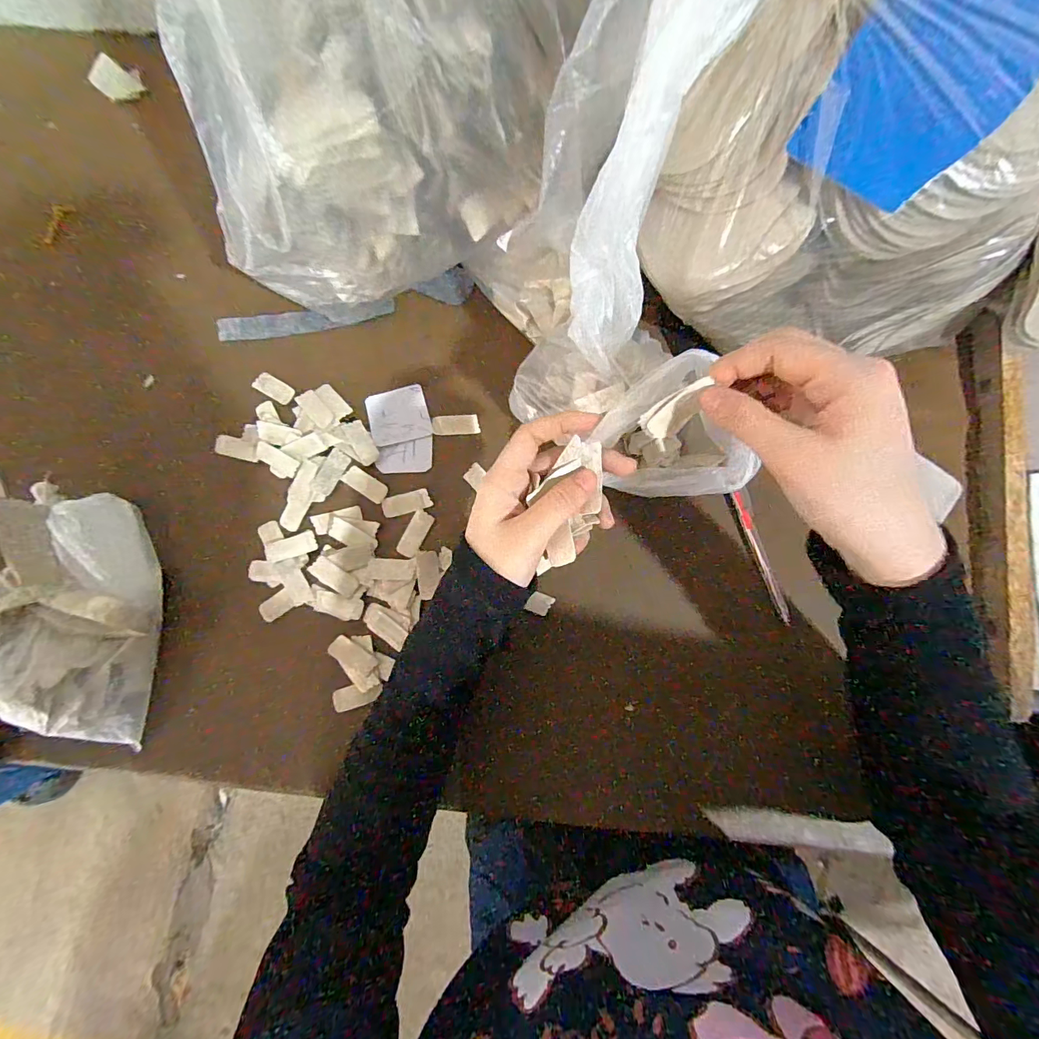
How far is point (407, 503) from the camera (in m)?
0.39
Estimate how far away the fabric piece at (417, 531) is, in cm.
38.3
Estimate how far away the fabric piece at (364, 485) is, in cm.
39.4
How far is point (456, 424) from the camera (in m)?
0.40
